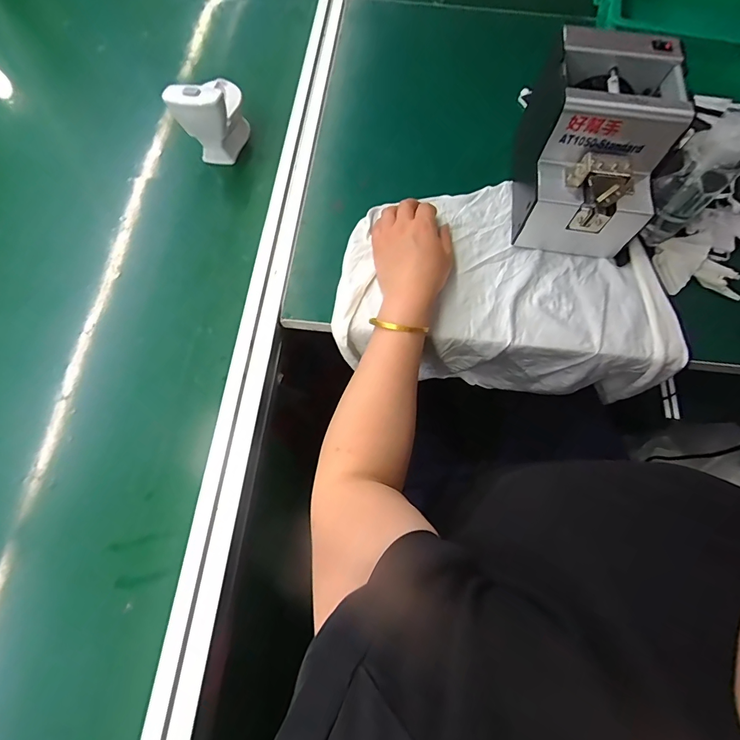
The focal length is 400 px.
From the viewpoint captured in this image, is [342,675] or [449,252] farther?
[449,252]

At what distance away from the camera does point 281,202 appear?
514 millimetres

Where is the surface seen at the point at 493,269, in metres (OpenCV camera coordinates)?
(0.151, -0.123, 0.489)

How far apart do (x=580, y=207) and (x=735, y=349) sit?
23.6 cm

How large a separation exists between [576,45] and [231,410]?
51.6 cm

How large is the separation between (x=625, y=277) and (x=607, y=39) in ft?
0.804

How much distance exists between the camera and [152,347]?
1.500 feet

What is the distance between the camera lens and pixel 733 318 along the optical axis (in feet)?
1.522

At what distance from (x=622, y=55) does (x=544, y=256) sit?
20.6 cm

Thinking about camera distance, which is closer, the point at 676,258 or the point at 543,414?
the point at 676,258

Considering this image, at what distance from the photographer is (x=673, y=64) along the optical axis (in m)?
0.413

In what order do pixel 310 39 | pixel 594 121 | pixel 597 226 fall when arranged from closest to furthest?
pixel 594 121 < pixel 597 226 < pixel 310 39

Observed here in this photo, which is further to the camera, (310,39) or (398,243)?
(310,39)

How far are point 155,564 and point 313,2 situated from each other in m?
0.809

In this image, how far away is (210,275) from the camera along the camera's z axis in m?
0.508

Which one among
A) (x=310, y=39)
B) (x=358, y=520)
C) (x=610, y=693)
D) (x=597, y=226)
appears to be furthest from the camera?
(x=310, y=39)

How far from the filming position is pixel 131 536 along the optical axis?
14.85 inches

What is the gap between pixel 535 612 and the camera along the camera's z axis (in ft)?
0.589

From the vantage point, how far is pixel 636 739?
5.04 inches

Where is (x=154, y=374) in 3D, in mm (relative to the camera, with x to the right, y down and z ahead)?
(-235, 5, 438)

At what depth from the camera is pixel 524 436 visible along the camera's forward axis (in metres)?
0.943

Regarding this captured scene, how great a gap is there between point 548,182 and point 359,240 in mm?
215

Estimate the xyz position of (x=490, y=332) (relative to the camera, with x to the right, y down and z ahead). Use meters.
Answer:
(0.136, -0.043, 0.457)
